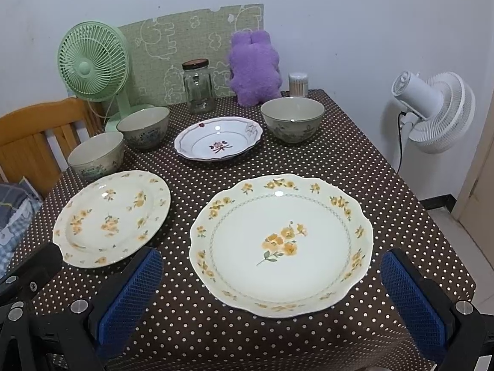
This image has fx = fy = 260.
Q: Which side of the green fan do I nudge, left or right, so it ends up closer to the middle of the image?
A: Left
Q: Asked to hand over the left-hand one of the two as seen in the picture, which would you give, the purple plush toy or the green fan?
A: The green fan
